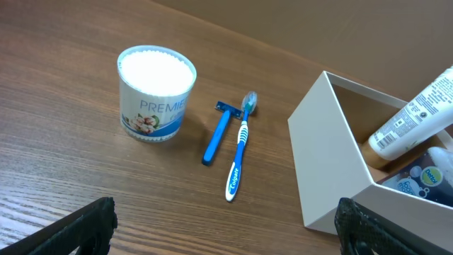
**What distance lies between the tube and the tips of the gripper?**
The gap is 34.5 cm.

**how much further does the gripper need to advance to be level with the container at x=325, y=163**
14.5 cm from the fingertips.

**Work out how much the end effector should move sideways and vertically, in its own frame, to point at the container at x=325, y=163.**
You'd move 11.2 cm right and 7.8 cm down.

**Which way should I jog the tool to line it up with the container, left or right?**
Right, that's it.

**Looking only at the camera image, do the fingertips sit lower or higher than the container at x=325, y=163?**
The fingertips are lower in the camera image.

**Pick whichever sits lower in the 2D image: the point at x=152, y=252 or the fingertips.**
In the 2D image, the point at x=152, y=252 appears lower than the fingertips.

